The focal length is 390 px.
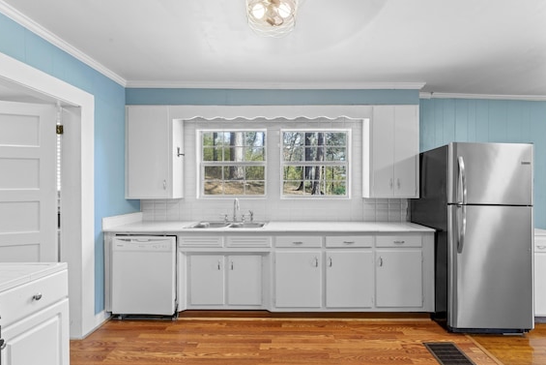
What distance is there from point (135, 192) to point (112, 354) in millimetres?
1726

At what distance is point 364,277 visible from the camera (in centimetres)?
377

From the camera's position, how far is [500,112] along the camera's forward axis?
15.5ft

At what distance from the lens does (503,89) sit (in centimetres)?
444

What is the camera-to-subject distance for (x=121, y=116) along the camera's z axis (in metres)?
4.07

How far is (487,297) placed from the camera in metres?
3.41

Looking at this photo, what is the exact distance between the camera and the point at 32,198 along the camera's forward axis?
3.12 m

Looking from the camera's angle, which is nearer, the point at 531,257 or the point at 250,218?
the point at 531,257

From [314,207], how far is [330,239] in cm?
80

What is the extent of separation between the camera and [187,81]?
4.13m

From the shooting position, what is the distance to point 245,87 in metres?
4.21

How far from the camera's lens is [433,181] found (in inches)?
150

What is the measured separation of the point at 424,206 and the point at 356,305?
4.11 feet

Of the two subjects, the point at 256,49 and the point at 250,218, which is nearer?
the point at 256,49

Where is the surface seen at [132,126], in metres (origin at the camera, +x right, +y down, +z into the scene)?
(-1.51, -0.60, 4.14)

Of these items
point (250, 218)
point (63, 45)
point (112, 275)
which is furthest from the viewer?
point (250, 218)

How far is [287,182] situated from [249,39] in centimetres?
197

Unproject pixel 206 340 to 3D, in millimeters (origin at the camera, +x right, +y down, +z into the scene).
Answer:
(-567, 1340, 3235)

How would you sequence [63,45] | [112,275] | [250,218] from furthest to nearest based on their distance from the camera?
[250,218], [112,275], [63,45]

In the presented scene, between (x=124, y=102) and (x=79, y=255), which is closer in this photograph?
(x=79, y=255)

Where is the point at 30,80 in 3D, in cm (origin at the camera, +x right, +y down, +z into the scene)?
(-168, -70, 264)

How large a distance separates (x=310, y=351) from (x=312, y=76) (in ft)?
8.49

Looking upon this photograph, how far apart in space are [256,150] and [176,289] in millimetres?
1826
